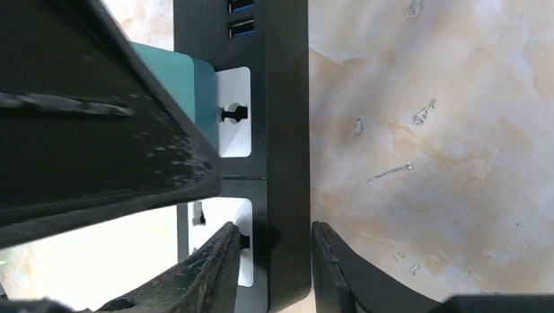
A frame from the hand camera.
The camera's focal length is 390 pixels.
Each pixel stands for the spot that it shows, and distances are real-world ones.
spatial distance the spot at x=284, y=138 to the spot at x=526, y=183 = 83 millimeters
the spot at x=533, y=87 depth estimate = 121 millimeters
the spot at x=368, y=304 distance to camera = 72 millimeters
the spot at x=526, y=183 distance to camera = 122 millimeters
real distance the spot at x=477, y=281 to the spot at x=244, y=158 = 93 millimeters
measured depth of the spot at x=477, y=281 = 129 millimeters
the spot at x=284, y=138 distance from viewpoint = 147 millimeters
